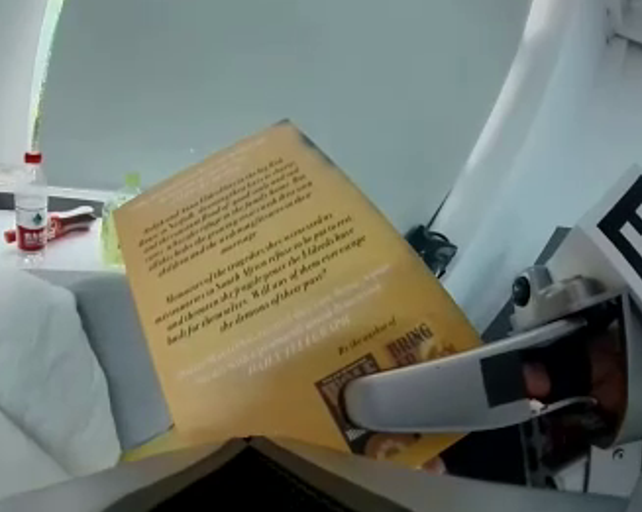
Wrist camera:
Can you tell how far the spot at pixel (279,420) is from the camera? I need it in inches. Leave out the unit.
4.7
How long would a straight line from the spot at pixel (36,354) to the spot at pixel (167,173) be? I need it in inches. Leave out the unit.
22.8
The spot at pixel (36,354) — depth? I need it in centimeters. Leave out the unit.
23.3
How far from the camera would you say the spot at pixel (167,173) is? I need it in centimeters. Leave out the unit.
70.1
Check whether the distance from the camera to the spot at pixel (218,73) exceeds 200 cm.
no
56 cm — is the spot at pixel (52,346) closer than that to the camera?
yes
